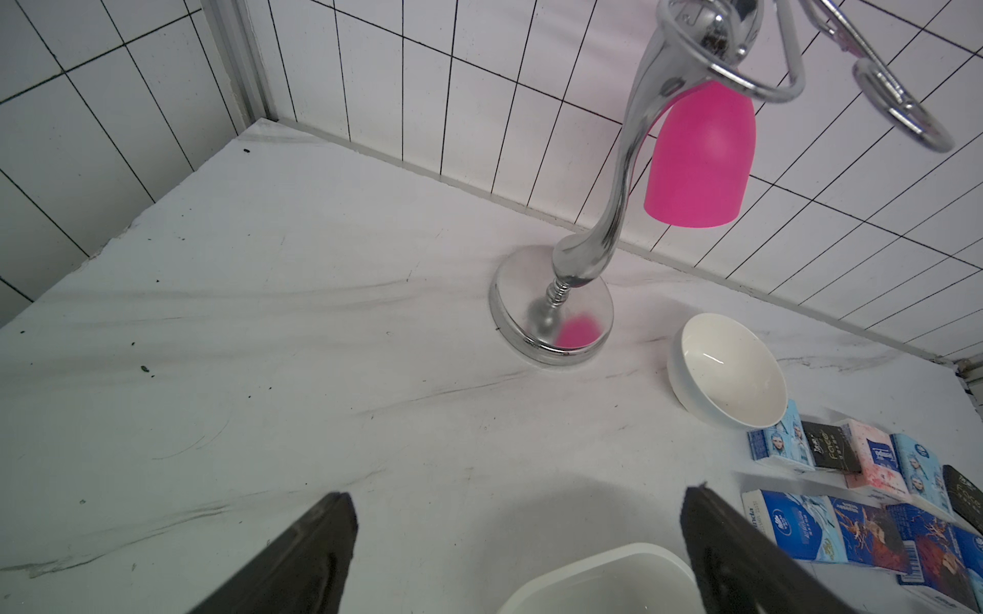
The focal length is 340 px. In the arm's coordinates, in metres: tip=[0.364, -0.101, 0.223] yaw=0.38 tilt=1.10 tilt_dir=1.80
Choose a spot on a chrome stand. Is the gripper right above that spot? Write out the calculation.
Chrome stand: at (548, 295)
Spot straight below the gripper: (428, 543)
Gap right in the image ≈ 0.101 m
Gap up in the image ≈ 0.216 m
Image right, in the arm's axes = (cos(yaw), sin(yaw)) = (cos(0.38), sin(0.38)) = (0.929, 0.371)
Image up, in the arm's axes = (-sin(yaw), cos(yaw)) = (-0.371, 0.929)
Move = gap right * image right + gap up * image up = 0.101 * (0.929, 0.371) + 0.216 * (-0.371, 0.929) = (0.014, 0.238) m
Goal = tip + move = (0.364, -0.101) + (0.014, 0.238) = (0.378, 0.137) m
Distance to move = sqrt(0.014^2 + 0.238^2) = 0.238 m
Lined up (within 0.02 m)? 0.238 >= 0.02, so no
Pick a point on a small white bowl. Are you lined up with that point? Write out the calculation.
Small white bowl: at (725, 374)
Spot straight below the gripper: (428, 543)
Gap right in the image ≈ 0.311 m
Gap up in the image ≈ 0.153 m
Image right, in the arm's axes = (cos(yaw), sin(yaw)) = (cos(0.38), sin(0.38)) = (0.929, 0.371)
Image up, in the arm's axes = (-sin(yaw), cos(yaw)) = (-0.371, 0.929)
Move = gap right * image right + gap up * image up = 0.311 * (0.929, 0.371) + 0.153 * (-0.371, 0.929) = (0.232, 0.258) m
Goal = tip + move = (0.364, -0.101) + (0.232, 0.258) = (0.596, 0.157) m
Distance to move = sqrt(0.232^2 + 0.258^2) = 0.347 m
Lined up (within 0.02 m)? 0.347 >= 0.02, so no
